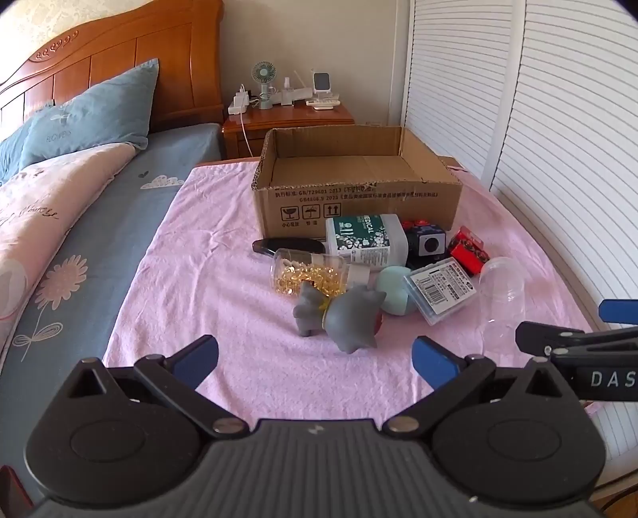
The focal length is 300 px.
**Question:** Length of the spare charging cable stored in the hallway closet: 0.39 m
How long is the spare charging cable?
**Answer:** 0.39 m

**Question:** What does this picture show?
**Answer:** A black robot gripper points at a cardboard box and a cluster of small items, including a grey plush toy and a jar of gold flakes, on a pink cloth next to a bed.

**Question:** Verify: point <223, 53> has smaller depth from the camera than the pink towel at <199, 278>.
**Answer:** no

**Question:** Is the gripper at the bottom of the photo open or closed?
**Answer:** Open

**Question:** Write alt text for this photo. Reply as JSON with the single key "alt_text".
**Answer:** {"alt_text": "A black robot gripper facing a cardboard box and a pile of small items on a pink cloth beside a bed"}

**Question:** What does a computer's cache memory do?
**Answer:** It keeps frequently used data close to the processor so it can be reached faster.

